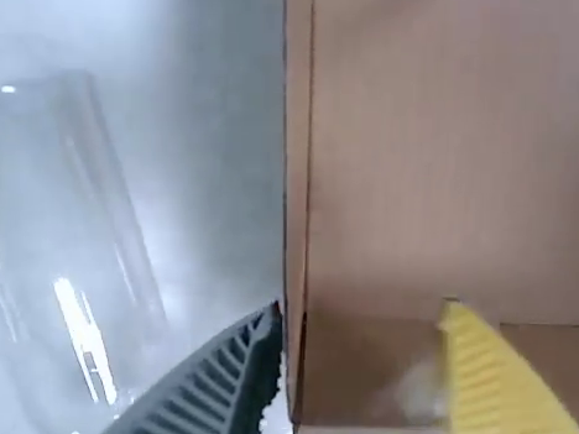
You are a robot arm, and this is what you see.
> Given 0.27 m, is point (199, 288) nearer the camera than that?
Yes.
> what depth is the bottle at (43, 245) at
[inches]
Approximately 6.8 in.
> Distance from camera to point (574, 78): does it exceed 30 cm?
No.
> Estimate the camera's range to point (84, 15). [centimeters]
Approximately 15.6 cm.
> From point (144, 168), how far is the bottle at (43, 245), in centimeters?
Approximately 4.0 cm.
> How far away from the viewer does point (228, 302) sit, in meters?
Approximately 0.175 m.
